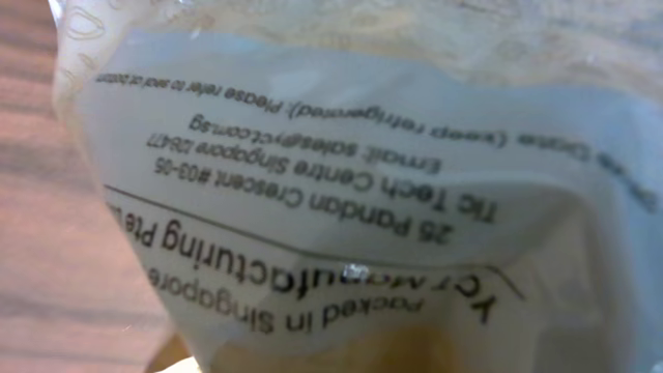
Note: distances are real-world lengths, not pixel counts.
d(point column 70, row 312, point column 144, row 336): 1.0 in
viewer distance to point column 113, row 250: 3.9 in
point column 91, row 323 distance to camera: 4.4 in
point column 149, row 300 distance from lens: 4.2 in
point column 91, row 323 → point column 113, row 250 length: 1.3 in
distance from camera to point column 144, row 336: 4.5 in
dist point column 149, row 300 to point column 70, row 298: 1.0 in
